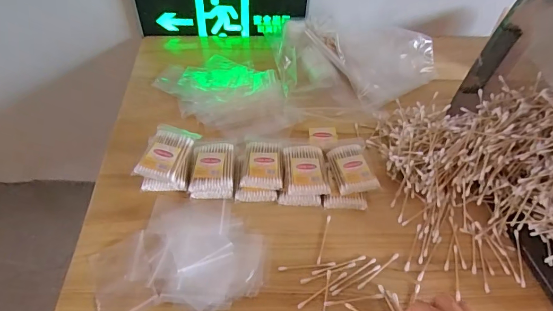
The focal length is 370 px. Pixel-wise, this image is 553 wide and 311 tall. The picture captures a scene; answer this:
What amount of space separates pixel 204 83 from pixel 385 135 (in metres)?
0.320

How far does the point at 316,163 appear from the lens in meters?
0.519

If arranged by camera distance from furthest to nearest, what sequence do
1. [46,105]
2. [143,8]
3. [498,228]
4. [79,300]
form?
[46,105], [143,8], [498,228], [79,300]

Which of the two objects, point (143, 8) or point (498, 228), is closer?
point (498, 228)

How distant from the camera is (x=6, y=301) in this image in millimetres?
921

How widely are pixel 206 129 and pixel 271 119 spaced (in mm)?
107

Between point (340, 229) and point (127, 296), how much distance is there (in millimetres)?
273

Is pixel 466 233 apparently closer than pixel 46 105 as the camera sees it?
Yes

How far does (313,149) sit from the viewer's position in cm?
52.9

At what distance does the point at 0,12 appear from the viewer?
722mm

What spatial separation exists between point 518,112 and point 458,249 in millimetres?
212

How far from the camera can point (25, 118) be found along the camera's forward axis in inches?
34.82

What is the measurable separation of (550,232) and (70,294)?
22.77 inches

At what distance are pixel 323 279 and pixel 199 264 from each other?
0.491 ft

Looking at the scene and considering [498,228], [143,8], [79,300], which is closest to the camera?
[79,300]

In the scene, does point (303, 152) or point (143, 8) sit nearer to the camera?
point (303, 152)

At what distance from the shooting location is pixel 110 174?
54.0 cm

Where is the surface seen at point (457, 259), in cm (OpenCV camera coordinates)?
(22.8, 13.2, 46.6)

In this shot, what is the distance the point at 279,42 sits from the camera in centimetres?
70.8

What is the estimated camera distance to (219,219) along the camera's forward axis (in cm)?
48.6

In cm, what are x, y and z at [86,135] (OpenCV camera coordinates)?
(-51.6, -5.4, 100.5)

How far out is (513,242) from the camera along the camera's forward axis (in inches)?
18.64

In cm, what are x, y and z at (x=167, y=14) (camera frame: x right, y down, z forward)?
(-21.4, -27.9, 73.0)
